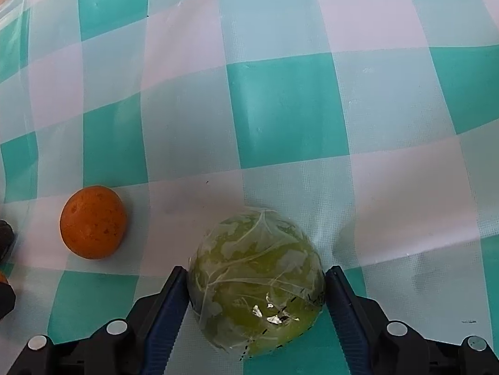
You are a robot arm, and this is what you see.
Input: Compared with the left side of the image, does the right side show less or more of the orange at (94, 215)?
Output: less
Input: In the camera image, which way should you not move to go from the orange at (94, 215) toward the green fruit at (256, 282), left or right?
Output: left
